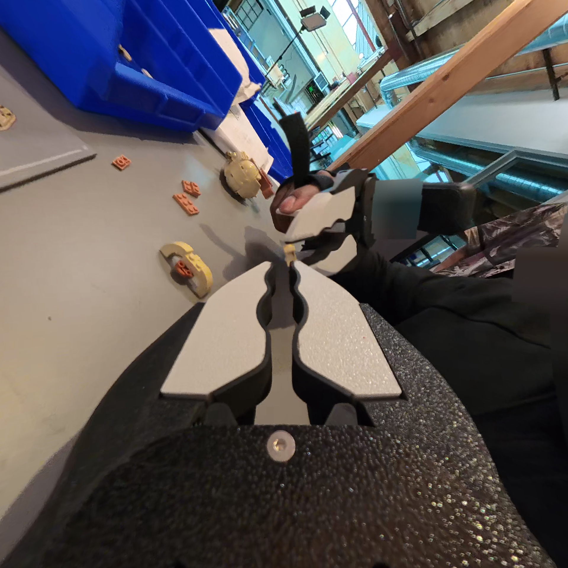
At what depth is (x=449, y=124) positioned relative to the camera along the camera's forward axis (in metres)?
3.729

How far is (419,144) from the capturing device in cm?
484.4

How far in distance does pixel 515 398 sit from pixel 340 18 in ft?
22.526

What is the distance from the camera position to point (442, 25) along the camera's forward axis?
3.744 m

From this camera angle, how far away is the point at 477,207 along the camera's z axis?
165.06 inches

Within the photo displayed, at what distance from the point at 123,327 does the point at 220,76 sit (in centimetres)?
36.4

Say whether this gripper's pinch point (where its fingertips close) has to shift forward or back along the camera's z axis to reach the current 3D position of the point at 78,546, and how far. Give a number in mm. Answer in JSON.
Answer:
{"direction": "back", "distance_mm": 106}

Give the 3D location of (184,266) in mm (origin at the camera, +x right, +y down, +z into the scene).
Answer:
(-76, -14, 182)

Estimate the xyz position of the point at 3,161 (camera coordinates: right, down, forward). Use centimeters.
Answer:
(-15.1, -6.6, 12.8)

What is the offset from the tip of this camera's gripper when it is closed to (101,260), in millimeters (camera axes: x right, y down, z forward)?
(-109, -3, 1)

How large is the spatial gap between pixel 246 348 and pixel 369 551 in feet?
0.166

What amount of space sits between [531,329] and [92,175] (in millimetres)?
475

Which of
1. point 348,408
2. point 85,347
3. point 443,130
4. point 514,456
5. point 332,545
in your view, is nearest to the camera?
point 332,545

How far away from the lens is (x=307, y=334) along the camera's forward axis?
0.081 meters

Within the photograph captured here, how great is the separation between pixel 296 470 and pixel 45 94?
0.288 m

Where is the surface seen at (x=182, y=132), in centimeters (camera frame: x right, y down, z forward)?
(-14.1, -21.2, 33.2)

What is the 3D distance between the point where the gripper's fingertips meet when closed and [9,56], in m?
0.254

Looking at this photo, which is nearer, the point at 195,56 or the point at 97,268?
the point at 97,268

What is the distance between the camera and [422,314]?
0.387m

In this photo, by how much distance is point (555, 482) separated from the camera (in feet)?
0.640

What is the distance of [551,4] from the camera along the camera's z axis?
1.119m

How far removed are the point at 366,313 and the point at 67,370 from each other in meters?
0.130

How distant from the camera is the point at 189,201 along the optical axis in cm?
24.2

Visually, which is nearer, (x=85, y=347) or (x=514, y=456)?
(x=85, y=347)

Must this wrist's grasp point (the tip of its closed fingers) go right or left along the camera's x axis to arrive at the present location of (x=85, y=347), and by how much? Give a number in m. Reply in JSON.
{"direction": "left", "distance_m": 0.095}

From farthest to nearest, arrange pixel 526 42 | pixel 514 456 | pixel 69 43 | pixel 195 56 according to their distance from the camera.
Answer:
pixel 526 42 → pixel 195 56 → pixel 514 456 → pixel 69 43
